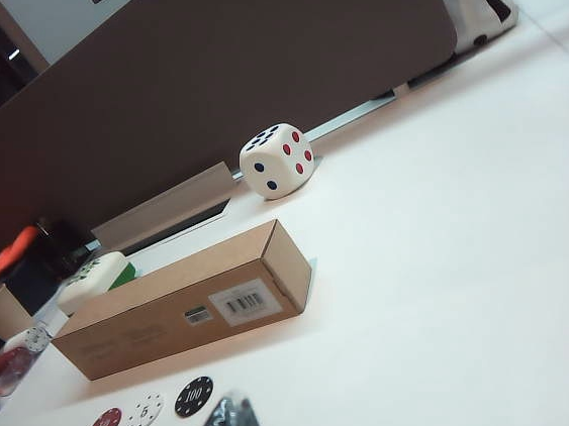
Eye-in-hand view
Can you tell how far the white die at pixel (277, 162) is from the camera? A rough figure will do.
Approximately 629 millimeters.
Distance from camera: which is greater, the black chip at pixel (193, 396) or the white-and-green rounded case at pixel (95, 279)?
The white-and-green rounded case is further away.
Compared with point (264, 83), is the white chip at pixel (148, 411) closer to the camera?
yes
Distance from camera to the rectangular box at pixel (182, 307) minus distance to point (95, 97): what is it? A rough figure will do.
Around -400 millimeters, I think.
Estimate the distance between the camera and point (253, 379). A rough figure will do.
About 366 millimeters.
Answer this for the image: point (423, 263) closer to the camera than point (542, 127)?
yes
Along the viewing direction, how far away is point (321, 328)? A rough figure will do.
That's 370 millimeters.
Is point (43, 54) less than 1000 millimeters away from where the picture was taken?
no
